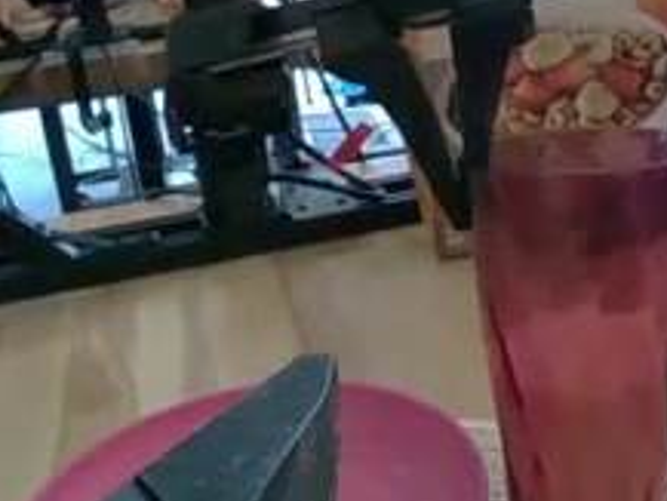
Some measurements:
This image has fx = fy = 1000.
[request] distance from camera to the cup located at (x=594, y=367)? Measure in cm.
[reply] I'd estimate 33.4 centimetres.
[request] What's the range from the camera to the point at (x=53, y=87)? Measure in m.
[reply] Somewhere near 1.748 metres.
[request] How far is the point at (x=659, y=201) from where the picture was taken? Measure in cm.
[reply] About 31.2 centimetres.
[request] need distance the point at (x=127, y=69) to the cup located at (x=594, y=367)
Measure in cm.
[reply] That's roughly 152.3 centimetres.
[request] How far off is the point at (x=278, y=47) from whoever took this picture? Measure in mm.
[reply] The camera is 366 millimetres from the point at (x=278, y=47).
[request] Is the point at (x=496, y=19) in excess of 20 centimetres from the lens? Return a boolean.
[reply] True
